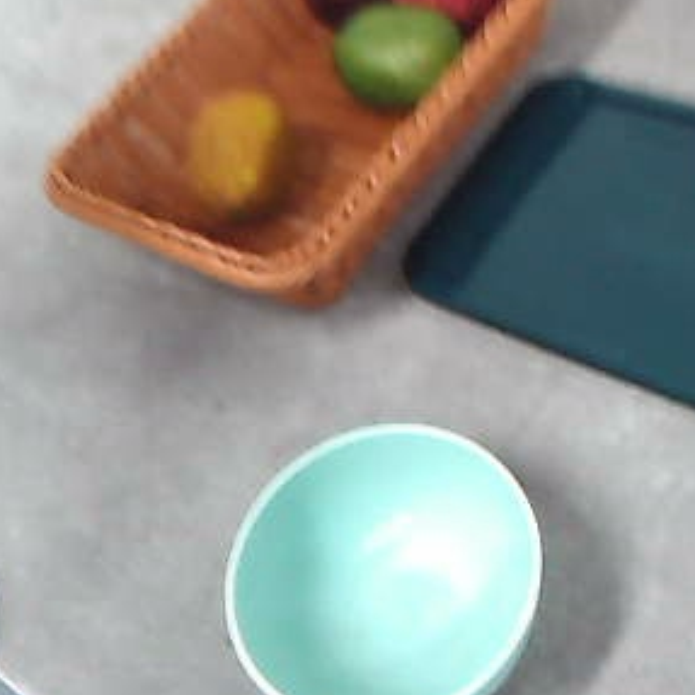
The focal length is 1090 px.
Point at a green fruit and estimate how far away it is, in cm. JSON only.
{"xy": [398, 49], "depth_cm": 57.4}
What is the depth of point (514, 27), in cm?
56.0
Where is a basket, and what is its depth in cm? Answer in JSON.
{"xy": [253, 37], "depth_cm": 65.2}
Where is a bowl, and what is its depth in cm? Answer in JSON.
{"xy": [381, 594], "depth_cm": 44.9}
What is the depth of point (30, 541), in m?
0.52
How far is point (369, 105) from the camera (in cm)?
61.0
